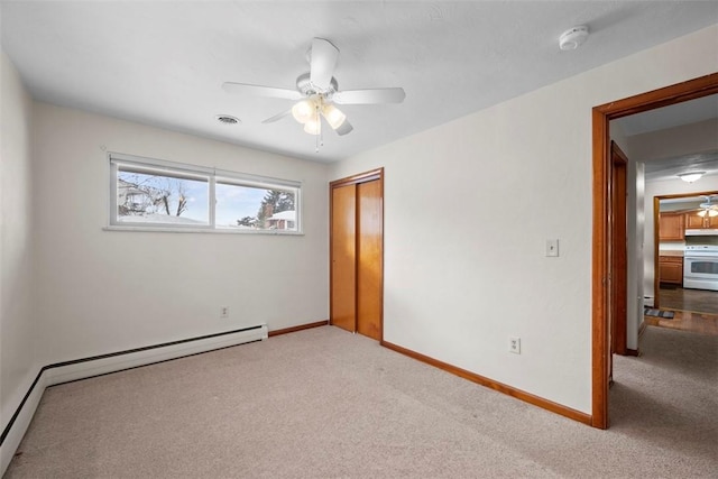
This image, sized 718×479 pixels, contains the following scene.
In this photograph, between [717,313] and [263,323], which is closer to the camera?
[263,323]

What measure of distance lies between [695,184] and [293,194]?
20.8 ft

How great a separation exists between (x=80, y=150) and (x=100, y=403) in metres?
2.10

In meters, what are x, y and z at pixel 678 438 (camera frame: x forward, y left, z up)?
(1.75, -1.93, -1.20)

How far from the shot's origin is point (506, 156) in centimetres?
233

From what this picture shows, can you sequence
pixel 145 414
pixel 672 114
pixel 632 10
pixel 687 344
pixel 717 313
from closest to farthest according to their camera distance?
pixel 632 10 < pixel 145 414 < pixel 672 114 < pixel 687 344 < pixel 717 313

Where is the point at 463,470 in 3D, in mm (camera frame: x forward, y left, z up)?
(1521, -550, -1212)

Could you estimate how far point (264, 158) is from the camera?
3658 millimetres

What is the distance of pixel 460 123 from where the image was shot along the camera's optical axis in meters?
2.64

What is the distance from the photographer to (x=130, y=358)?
2.71m

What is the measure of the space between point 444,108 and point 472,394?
2348 mm

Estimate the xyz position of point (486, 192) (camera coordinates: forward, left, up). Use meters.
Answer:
(2.46, -1.08, 0.40)

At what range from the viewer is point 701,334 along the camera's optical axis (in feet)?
11.9

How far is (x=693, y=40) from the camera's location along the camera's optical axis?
1.56 metres

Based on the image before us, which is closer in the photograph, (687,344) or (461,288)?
(461,288)

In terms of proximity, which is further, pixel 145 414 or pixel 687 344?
pixel 687 344

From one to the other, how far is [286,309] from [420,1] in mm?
3453

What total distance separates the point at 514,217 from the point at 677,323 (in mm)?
4089

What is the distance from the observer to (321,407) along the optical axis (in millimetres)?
2094

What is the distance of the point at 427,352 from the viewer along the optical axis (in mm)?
2902

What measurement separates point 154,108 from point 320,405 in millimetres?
2779

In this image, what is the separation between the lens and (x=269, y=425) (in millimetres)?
1894

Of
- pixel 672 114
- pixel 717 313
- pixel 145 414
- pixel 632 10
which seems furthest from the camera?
pixel 717 313
